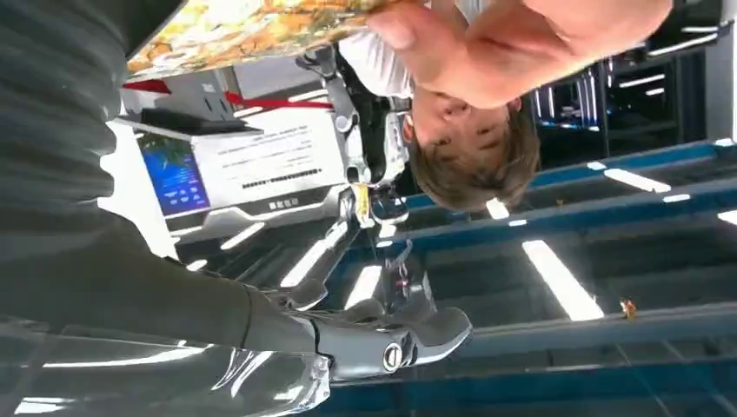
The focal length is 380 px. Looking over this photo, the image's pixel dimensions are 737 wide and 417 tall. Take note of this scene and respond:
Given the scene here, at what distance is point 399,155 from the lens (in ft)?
7.008

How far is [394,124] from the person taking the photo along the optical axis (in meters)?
2.123

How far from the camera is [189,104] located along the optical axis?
1225 millimetres
